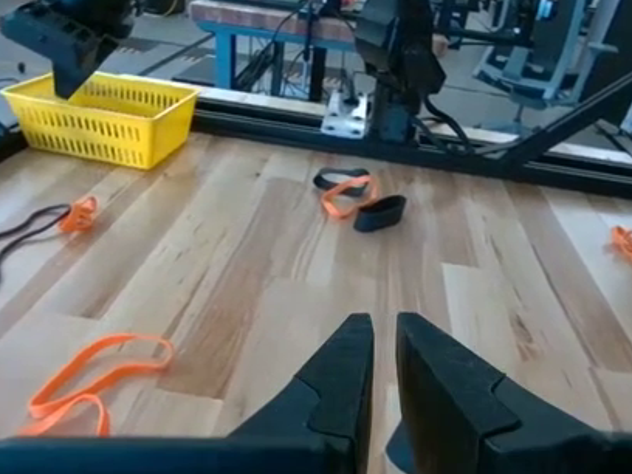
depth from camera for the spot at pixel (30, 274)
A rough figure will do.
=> The spot at pixel (30, 274) sits about 0.34 meters away.
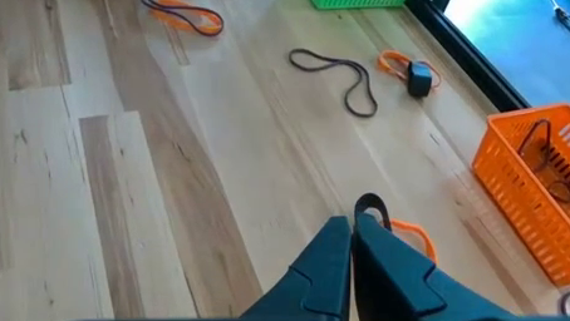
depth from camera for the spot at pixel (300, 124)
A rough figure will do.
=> The spot at pixel (300, 124) sits about 0.37 meters away.
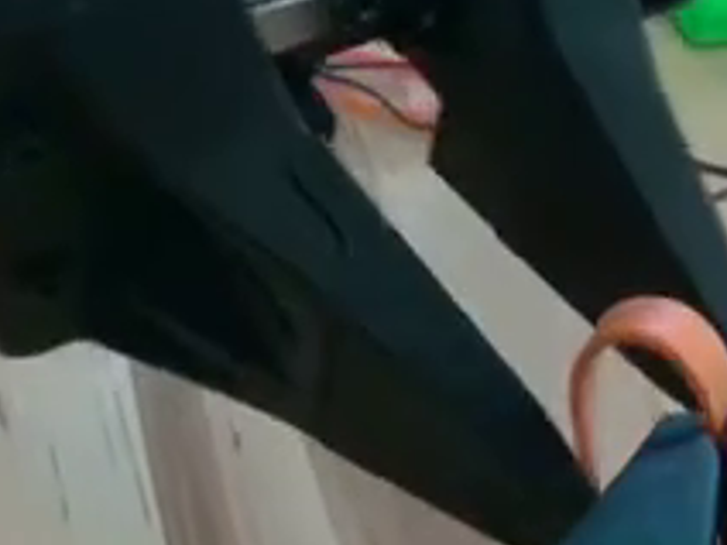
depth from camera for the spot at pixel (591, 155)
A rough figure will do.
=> The spot at pixel (591, 155) sits about 0.14 meters away.
